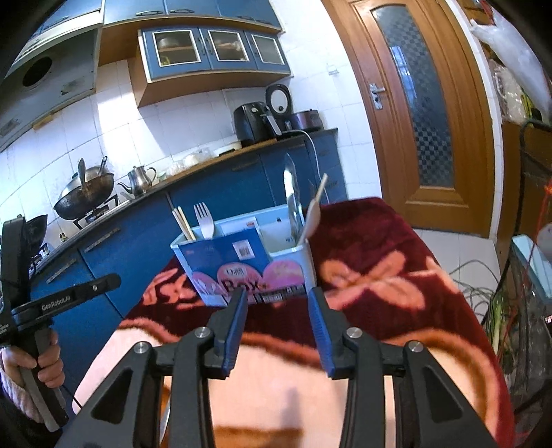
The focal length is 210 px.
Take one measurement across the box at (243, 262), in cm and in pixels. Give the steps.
Real size: about 13.2 cm
Endpoints: (232, 217), (254, 303)
Size in the image = sqrt((254 - 232)^2 + (303 - 217)^2) = 89 px
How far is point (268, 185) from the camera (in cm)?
100.1
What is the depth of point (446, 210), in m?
1.066
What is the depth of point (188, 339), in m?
0.071
